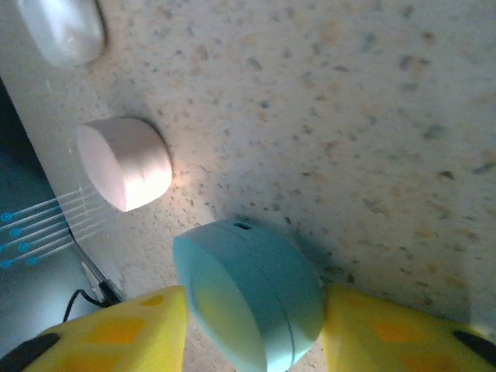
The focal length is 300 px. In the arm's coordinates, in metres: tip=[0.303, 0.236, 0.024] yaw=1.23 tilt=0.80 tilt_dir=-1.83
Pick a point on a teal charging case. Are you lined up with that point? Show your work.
Teal charging case: pixel (248, 303)
Where the gripper would land if lowered vertically: (253, 301)
Gap right in the image ≈ 0.008 m
Gap up in the image ≈ 0.016 m
Image right, in the arm's axes = (cos(yaw), sin(yaw)) = (cos(1.23), sin(1.23)) = (0.334, 0.942)
Image up, in the arm's axes = (-sin(yaw), cos(yaw)) = (-0.942, 0.334)
Move = gap right * image right + gap up * image up = 0.008 * (0.334, 0.942) + 0.016 * (-0.942, 0.334) = (-0.012, 0.013) m
Goal = tip + move = (0.303, 0.236) + (-0.012, 0.013) = (0.291, 0.249) m
Distance to move = sqrt((-0.012)^2 + 0.013^2) = 0.018 m
Lined up (within 0.02 m)? 0.018 < 0.02, so yes
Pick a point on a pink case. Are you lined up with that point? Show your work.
Pink case: pixel (128, 163)
Where the gripper would land if lowered vertically: (253, 301)
Gap right in the image ≈ -0.068 m
Gap up in the image ≈ 0.026 m
Image right, in the arm's axes = (cos(yaw), sin(yaw)) = (cos(1.23), sin(1.23)) = (0.334, 0.942)
Image up, in the arm's axes = (-sin(yaw), cos(yaw)) = (-0.942, 0.334)
Move = gap right * image right + gap up * image up = -0.068 * (0.334, 0.942) + 0.026 * (-0.942, 0.334) = (-0.047, -0.055) m
Goal = tip + move = (0.303, 0.236) + (-0.047, -0.055) = (0.256, 0.181) m
Distance to move = sqrt((-0.047)^2 + (-0.055)^2) = 0.072 m
Lined up (within 0.02 m)? 0.072 >= 0.02, so no
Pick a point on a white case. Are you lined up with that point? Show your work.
White case: pixel (63, 32)
Where the gripper would land if lowered vertically: (253, 301)
Gap right in the image ≈ -0.110 m
Gap up in the image ≈ 0.073 m
Image right, in the arm's axes = (cos(yaw), sin(yaw)) = (cos(1.23), sin(1.23)) = (0.334, 0.942)
Image up, in the arm's axes = (-sin(yaw), cos(yaw)) = (-0.942, 0.334)
Move = gap right * image right + gap up * image up = -0.110 * (0.334, 0.942) + 0.073 * (-0.942, 0.334) = (-0.106, -0.079) m
Goal = tip + move = (0.303, 0.236) + (-0.106, -0.079) = (0.197, 0.157) m
Distance to move = sqrt((-0.106)^2 + (-0.079)^2) = 0.132 m
Lined up (within 0.02 m)? 0.132 >= 0.02, so no
